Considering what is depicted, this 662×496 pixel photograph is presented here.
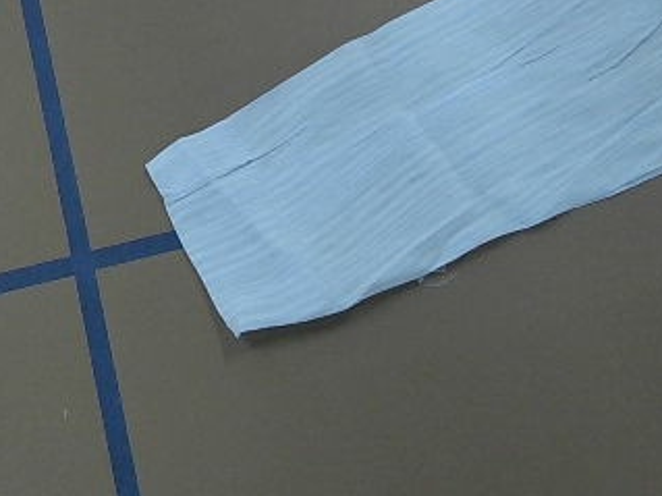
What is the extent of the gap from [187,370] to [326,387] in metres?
0.06

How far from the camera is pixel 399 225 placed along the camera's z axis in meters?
0.47

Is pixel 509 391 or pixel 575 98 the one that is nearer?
pixel 509 391

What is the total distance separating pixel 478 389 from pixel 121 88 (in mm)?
227

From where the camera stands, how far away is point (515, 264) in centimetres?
47.4

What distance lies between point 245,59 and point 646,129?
20.2 cm

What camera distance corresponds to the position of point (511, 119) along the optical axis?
0.49 m

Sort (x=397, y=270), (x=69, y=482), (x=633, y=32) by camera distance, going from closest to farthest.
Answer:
(x=69, y=482) < (x=397, y=270) < (x=633, y=32)

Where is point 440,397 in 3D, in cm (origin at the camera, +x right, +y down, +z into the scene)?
(4.9, 6.7, 45.6)

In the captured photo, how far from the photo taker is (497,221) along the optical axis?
1.565 feet

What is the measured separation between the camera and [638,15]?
51.1 cm

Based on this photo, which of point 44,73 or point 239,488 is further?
point 44,73

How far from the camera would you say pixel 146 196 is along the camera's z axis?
1.540 feet

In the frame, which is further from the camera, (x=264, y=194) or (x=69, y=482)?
(x=264, y=194)

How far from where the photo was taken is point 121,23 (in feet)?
1.61

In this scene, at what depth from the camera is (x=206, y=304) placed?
0.46 metres

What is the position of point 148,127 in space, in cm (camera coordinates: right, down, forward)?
(-9.2, -6.0, 47.8)

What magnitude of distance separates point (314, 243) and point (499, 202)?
3.63 inches

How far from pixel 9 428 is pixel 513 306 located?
0.24 metres

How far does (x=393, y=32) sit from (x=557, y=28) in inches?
3.32

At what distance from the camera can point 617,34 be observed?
0.51 meters

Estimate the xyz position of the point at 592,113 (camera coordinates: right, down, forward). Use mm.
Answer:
(130, -68, 495)

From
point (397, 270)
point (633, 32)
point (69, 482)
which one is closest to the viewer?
point (69, 482)
